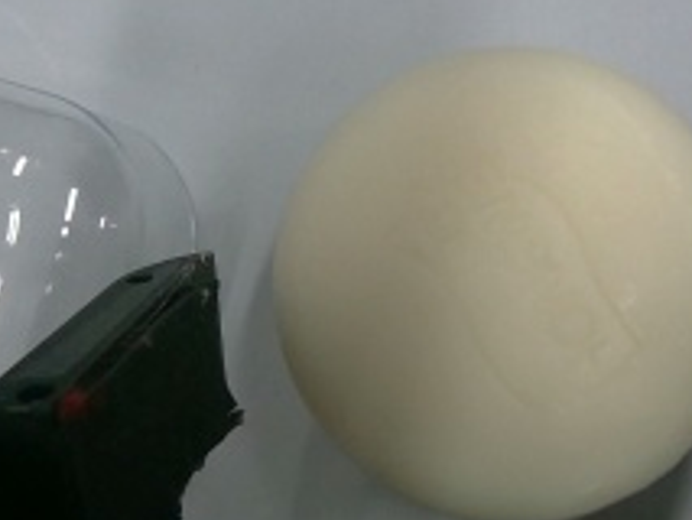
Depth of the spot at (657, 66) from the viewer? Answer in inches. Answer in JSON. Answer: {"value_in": 4.8}
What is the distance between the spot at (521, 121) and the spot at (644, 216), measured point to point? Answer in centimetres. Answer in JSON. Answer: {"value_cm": 2.0}
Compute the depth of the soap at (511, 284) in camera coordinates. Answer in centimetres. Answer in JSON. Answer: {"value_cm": 8.8}
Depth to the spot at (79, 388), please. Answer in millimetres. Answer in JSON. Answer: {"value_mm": 67}
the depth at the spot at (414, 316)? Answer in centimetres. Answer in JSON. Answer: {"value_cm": 9.1}
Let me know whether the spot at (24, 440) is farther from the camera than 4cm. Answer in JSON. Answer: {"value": true}
